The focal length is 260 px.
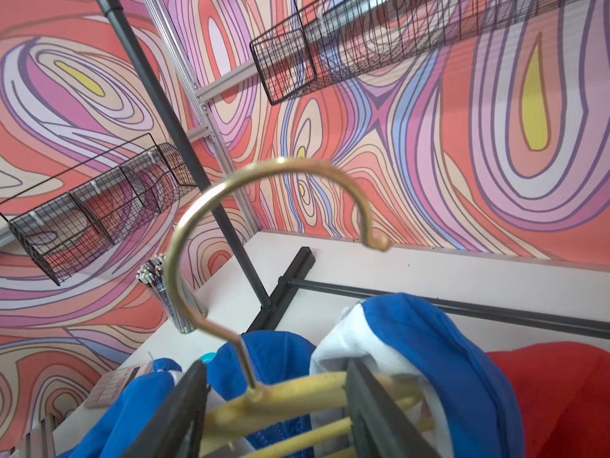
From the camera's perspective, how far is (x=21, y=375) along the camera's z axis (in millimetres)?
496

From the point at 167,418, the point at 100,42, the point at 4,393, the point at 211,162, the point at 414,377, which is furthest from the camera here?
the point at 211,162

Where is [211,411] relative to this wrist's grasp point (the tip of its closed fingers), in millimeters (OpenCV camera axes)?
(-27, 18, 5)

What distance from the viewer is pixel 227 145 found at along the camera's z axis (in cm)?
84.1

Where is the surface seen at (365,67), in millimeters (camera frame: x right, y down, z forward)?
(111, -287, 504)

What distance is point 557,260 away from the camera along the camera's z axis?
1.650 ft

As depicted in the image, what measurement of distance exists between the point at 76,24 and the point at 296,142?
57.0cm

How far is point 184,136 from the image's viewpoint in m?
0.385

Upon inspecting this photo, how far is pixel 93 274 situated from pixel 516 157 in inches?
35.89

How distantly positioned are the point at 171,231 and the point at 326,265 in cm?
47.1

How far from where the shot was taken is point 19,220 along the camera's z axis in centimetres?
45.7

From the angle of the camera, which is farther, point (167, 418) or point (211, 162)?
point (211, 162)

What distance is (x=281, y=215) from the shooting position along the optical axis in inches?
34.40

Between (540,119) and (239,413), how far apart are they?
1.768ft

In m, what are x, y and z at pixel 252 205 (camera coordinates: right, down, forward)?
(-0.201, -0.083, 0.938)

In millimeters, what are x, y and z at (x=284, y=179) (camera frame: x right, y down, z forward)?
(-70, -140, 782)

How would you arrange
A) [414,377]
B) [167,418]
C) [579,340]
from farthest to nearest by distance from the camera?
[579,340] → [414,377] → [167,418]

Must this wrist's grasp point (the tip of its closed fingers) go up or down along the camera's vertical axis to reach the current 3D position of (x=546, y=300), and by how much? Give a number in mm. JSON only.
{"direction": "down", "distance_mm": 50}

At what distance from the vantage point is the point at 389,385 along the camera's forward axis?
120 millimetres

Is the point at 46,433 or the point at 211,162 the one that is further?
the point at 211,162

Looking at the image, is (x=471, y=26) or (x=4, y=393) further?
(x=4, y=393)

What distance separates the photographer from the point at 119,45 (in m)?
0.602

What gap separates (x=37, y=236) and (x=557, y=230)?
994mm

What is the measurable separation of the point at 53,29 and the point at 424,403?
2.831ft

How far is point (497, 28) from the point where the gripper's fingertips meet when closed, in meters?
0.515

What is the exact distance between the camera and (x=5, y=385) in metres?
0.475

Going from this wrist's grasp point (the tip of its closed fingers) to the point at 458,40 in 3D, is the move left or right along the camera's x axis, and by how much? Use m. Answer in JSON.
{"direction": "right", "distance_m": 0.241}
